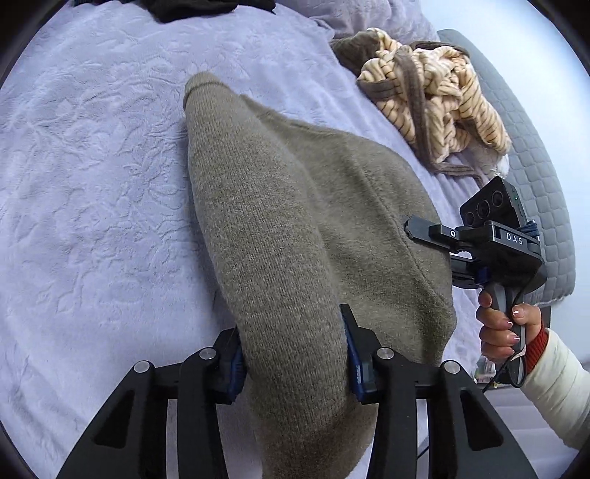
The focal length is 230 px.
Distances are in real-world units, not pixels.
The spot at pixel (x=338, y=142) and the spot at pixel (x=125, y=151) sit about 20 cm from each other.
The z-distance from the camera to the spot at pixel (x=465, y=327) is 42 cm.
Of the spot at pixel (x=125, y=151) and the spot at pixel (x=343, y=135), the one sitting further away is the spot at pixel (x=343, y=135).
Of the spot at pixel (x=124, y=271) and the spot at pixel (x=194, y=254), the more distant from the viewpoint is the spot at pixel (x=194, y=254).
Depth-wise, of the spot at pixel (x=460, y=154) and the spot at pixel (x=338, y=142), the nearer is the spot at pixel (x=338, y=142).
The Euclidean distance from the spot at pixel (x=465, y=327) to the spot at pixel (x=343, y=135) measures 52 cm.
